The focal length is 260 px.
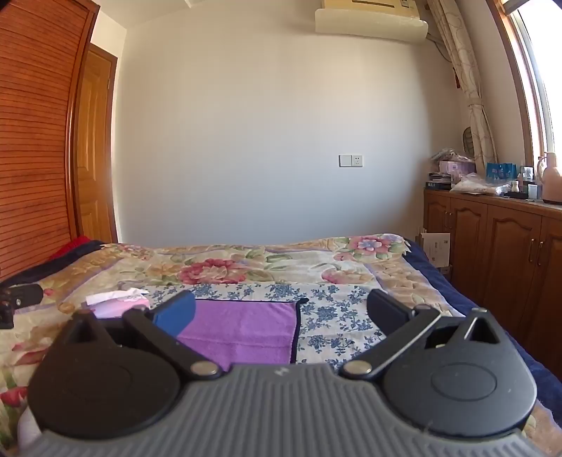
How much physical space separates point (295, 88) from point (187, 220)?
1.273 metres

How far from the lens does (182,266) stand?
3.101ft

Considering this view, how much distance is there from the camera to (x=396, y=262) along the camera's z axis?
0.874 metres

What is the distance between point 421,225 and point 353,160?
733 millimetres

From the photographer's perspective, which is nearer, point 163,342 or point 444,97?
point 163,342

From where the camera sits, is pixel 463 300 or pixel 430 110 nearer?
pixel 463 300

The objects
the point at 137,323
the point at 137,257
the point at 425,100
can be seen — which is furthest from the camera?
the point at 425,100

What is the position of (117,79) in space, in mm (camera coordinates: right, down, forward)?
(-1461, -1341, 1679)

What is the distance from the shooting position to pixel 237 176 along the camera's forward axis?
182.0 cm

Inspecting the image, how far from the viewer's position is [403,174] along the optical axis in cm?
174.7

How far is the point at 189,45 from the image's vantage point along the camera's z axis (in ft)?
5.318

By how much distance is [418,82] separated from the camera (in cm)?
158.9

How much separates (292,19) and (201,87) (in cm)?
90.7

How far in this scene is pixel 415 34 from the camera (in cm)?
137.3

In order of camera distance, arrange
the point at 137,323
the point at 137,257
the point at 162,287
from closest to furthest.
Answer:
the point at 137,323 < the point at 162,287 < the point at 137,257

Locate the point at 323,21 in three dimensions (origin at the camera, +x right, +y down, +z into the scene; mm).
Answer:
(295, -1478, 1393)

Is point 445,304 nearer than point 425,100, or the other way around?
point 445,304

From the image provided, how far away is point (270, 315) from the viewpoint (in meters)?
0.536

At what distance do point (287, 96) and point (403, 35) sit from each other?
1.086 metres

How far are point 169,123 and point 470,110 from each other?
7.185 ft

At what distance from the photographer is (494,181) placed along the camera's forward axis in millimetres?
1134

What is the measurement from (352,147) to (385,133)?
0.932ft

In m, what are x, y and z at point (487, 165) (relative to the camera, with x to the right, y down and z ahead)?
(1.300, -0.412, 1.229)
